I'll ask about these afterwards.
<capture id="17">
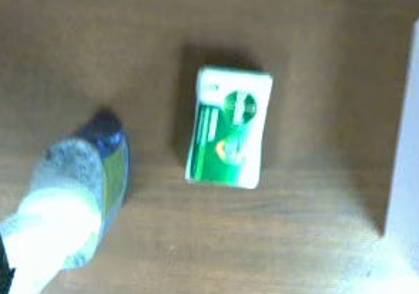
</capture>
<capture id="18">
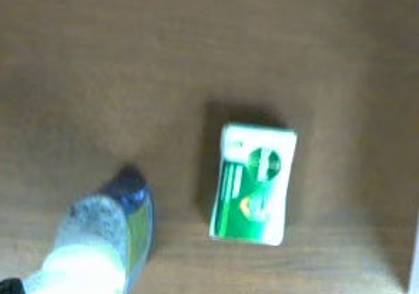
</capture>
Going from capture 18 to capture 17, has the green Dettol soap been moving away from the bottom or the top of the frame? the bottom
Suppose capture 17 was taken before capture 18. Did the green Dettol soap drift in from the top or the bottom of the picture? the top
